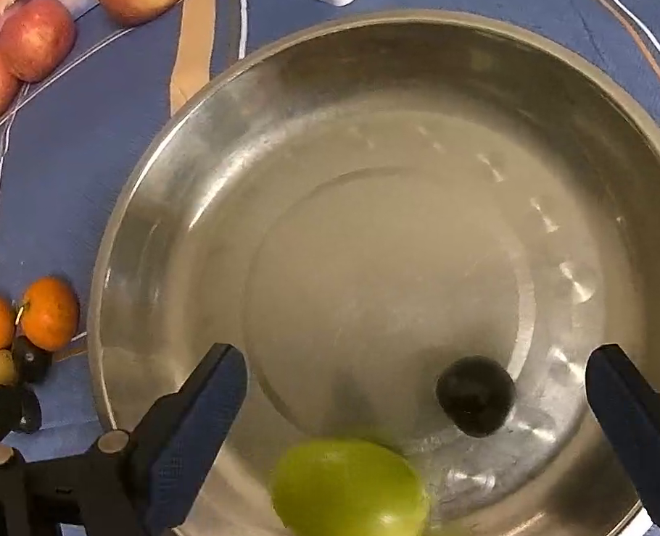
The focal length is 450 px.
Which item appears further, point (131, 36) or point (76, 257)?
point (131, 36)

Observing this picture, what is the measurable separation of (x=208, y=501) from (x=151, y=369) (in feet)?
0.191

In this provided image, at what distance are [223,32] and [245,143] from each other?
9.6 cm

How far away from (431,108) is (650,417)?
149 mm

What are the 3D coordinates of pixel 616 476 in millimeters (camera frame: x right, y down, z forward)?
(86, 70, 108)

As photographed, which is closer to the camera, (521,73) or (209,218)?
(521,73)

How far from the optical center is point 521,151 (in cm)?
16.0

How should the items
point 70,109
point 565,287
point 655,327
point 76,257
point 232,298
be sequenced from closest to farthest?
point 655,327, point 565,287, point 232,298, point 76,257, point 70,109

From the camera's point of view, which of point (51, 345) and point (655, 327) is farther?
point (51, 345)

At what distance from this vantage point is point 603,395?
8.6 centimetres

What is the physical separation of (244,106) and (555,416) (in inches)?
6.98

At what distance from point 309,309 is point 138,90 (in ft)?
0.595

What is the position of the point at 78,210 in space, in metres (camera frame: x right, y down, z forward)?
(-0.151, -0.030, 0.233)

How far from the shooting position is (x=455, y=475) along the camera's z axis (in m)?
0.139

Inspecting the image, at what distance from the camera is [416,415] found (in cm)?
15.0

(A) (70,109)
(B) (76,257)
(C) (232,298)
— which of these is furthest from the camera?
(A) (70,109)

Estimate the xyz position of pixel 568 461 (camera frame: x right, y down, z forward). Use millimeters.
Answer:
(77, 69, 125)

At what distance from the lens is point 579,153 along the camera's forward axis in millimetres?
143

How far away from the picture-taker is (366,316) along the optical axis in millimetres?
166

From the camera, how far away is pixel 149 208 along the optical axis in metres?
0.185

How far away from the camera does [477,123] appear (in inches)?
6.62

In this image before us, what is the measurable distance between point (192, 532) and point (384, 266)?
12.5 cm

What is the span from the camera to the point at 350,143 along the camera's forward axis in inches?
7.33
